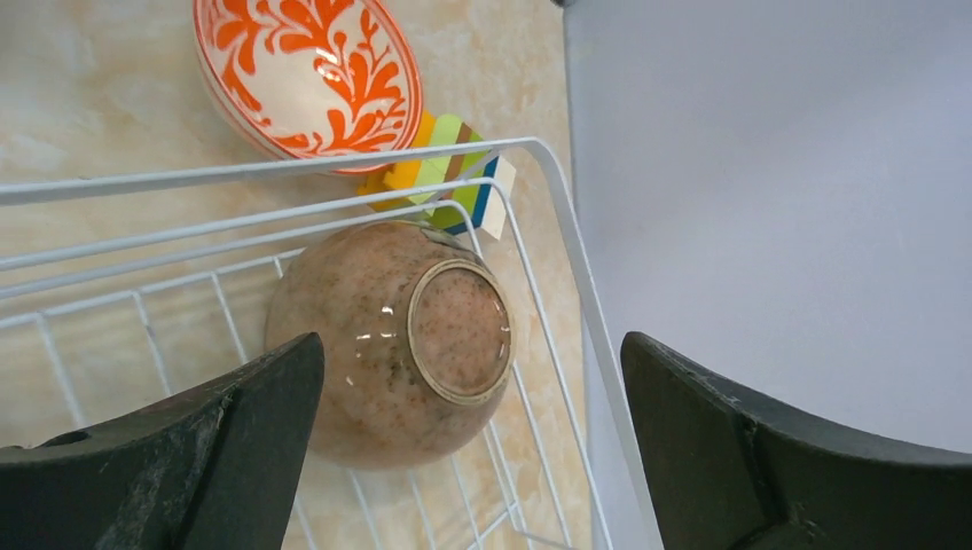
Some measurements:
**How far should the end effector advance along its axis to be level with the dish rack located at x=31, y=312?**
0.031 meters or so.

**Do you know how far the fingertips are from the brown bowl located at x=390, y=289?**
About 0.070 meters.

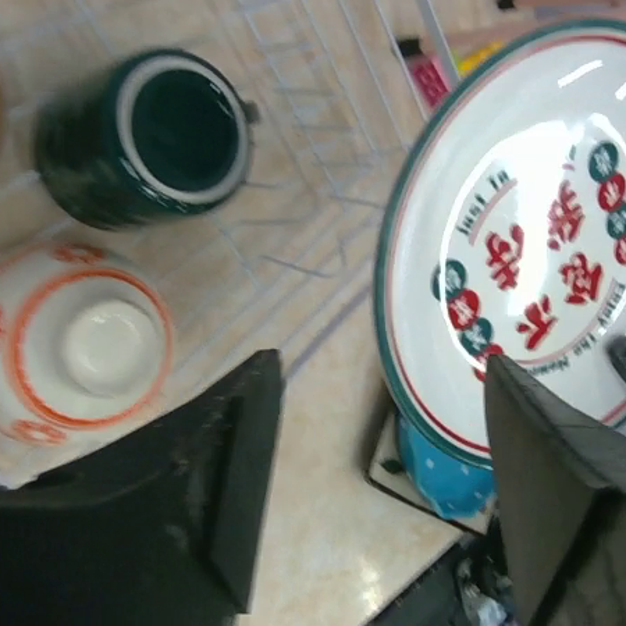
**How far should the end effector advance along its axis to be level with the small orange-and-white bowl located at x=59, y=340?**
0.081 meters or so.

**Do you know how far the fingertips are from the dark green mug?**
About 0.190 meters.

